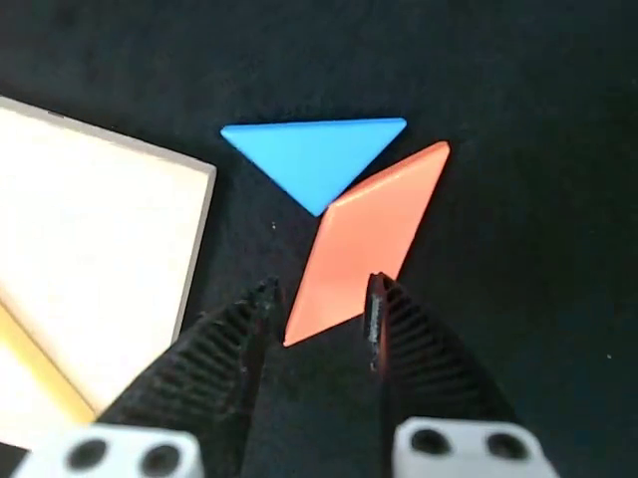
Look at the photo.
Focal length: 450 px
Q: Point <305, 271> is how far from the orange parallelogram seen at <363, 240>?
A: 2.1 centimeters
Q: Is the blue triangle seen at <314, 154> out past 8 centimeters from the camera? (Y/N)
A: Y
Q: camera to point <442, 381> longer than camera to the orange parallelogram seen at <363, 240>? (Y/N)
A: N
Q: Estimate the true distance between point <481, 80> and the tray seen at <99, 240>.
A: 11.8 centimeters
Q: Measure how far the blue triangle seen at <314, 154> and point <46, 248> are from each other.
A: 8.9 centimeters
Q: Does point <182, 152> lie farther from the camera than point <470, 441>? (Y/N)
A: Y
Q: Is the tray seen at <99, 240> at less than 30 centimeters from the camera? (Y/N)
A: Y
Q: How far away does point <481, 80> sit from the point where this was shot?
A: 11.8 centimeters
